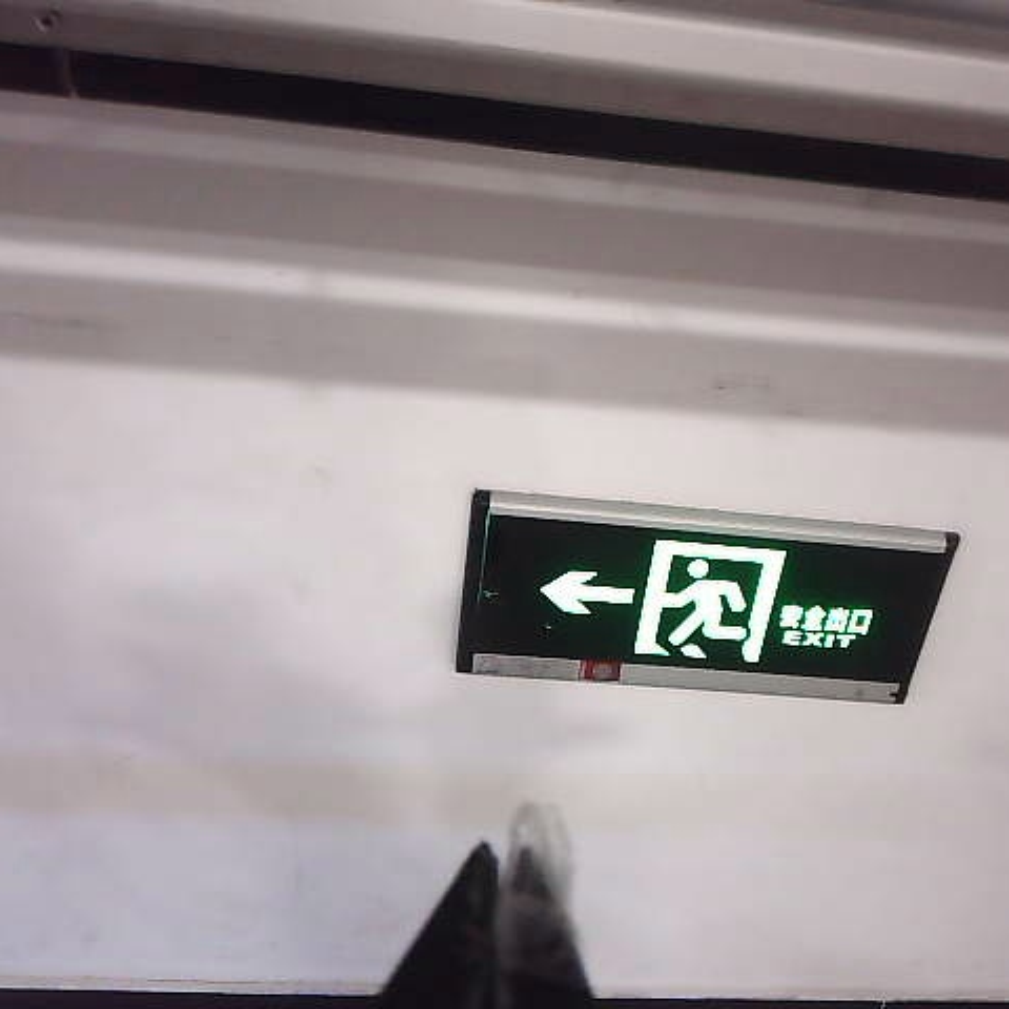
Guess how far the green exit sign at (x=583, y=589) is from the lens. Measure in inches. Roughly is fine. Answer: 24 inches
